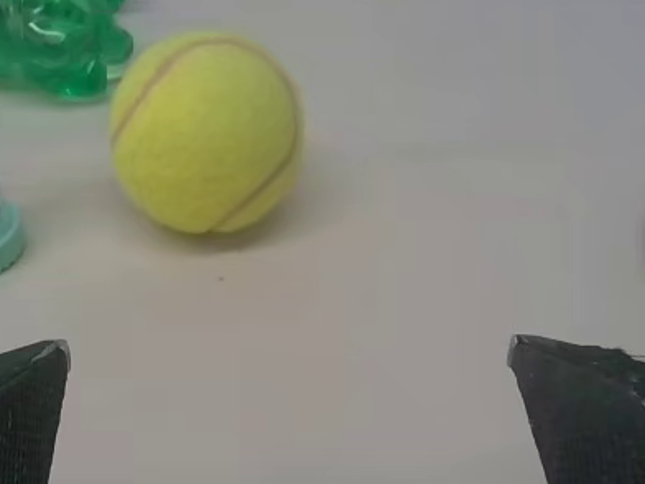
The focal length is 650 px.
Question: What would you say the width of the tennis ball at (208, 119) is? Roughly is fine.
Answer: ~58 mm

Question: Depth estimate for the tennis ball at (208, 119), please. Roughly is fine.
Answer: ~189 mm

